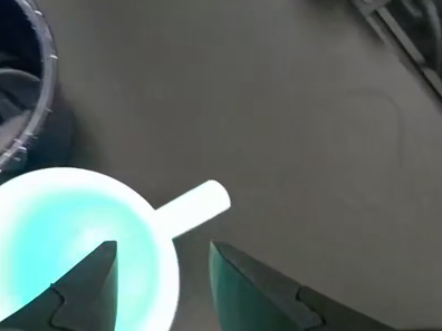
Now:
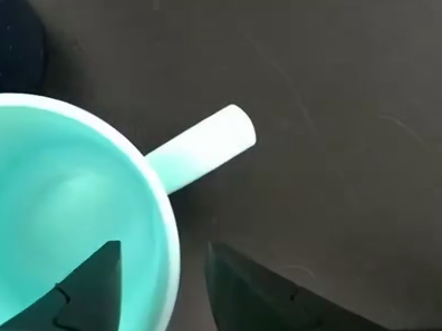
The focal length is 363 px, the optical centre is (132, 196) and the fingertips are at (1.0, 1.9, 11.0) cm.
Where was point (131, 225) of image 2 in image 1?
[136, 265]
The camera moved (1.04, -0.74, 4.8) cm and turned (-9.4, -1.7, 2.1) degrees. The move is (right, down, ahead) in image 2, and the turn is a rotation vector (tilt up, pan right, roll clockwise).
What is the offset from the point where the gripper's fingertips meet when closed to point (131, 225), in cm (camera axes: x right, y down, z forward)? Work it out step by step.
Match in image 1: (136, 265)
Lens distortion: small
Corrected for the turn = (136, 265) rotated by (9.4, 1.7, -2.1) degrees = (148, 204)
Parallax in y = 204 - 225 = -21 px
Pixels from centre = 204 - 196 = 8 px
Depth = (focal length * move down - pixels from centre * move ahead) / parallax = (363 * (-0.74) - 8 * 4.8) / (-21) = (-268.62 - 38.4) / (-21) = -307.02 / (-21) = 14.6 cm
Right of the camera = (x - centre x) * depth / focal length = (131 - 132) * 14.6 / 363 = 0.0 cm
Down from the camera = (y - centre y) * depth / focal length = (225 - 196) * 14.6 / 363 = 1.2 cm
Offset = (right, down, depth) - fingertips = (0.0, 1.2, 14.6) - (1.0, 1.9, 11.0) = (-1.0, -0.7, 3.6) cm
Between the fingers? no
